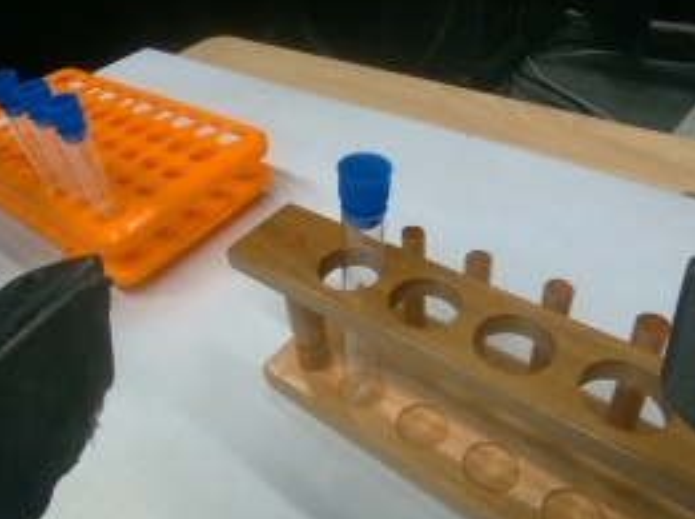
Sliding the blue-capped test tube at pixel (62, 107) over to the wooden tube rack at pixel (592, 485) would move it in the image in this vertical direction: down.
Pushing the orange rack at pixel (179, 155) to the blue cap at pixel (363, 169) moves it, in depth from the camera, closer
the blue cap at pixel (363, 169) is the destination; in depth from the camera, the blue-capped test tube at pixel (62, 107) goes closer
direction to move the blue-capped test tube at pixel (62, 107) to reach the orange rack at pixel (179, 155), left or right: right
In the frame, the blue cap at pixel (363, 169) relative to the orange rack at pixel (179, 155) is on the right.
the depth move for the wooden tube rack at pixel (592, 485) to reach the orange rack at pixel (179, 155), relative to the camera, is farther
Left/right direction to push the wooden tube rack at pixel (592, 485) to the orange rack at pixel (179, 155): left.
